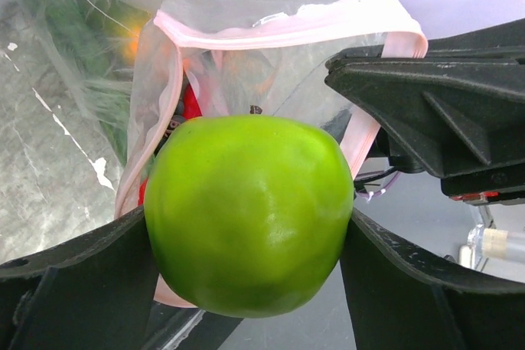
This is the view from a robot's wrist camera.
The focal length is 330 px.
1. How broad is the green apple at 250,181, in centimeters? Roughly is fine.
7 cm.
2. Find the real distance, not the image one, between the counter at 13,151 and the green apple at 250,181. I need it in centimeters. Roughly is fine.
29 cm.
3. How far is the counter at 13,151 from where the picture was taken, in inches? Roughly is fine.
11 in.
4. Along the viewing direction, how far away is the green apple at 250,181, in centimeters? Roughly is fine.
10 cm.
